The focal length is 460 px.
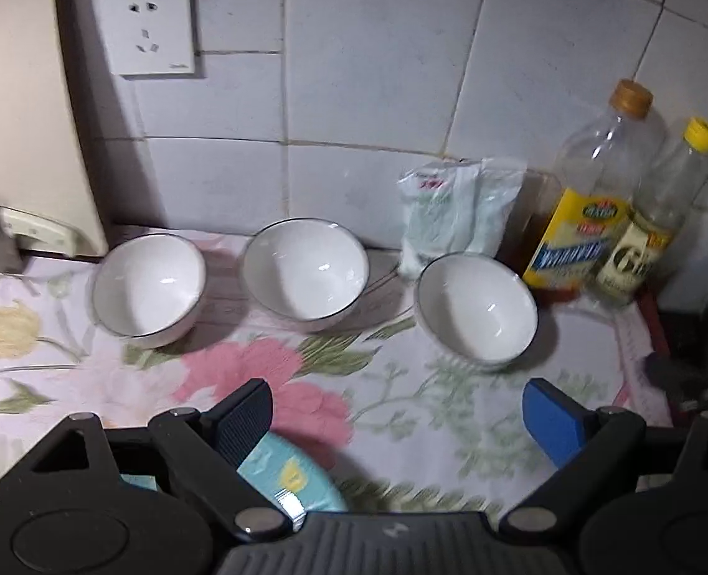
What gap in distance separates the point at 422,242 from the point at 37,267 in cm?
44.8

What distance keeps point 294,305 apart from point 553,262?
263mm

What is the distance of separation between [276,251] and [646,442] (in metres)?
0.409

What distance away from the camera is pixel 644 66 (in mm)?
313

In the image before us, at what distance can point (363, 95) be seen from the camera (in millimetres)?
379

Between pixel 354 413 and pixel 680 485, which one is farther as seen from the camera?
pixel 354 413

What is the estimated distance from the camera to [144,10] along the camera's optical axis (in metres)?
0.309

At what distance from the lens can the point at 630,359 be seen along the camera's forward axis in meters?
0.449

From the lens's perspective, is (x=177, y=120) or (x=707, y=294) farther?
(x=707, y=294)

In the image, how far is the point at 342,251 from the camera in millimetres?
451

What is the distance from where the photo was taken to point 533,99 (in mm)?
362

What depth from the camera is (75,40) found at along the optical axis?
32.1 cm

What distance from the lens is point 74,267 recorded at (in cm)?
47.0

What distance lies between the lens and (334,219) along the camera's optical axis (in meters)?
0.498

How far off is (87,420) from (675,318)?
2.258ft

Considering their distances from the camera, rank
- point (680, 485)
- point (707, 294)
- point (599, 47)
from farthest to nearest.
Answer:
point (707, 294) > point (599, 47) > point (680, 485)

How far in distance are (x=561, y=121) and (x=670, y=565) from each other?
411mm

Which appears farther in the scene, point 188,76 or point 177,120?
point 177,120

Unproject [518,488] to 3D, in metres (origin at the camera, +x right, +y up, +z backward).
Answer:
(0.141, -0.179, -0.363)

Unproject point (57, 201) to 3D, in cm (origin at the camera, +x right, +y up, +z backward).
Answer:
(-32.1, 8.9, -42.0)

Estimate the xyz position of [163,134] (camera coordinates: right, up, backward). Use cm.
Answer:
(-19.3, 15.1, -42.0)

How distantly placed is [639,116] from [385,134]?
22.7 cm

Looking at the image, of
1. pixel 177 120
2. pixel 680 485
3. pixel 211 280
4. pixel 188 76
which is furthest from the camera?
pixel 211 280
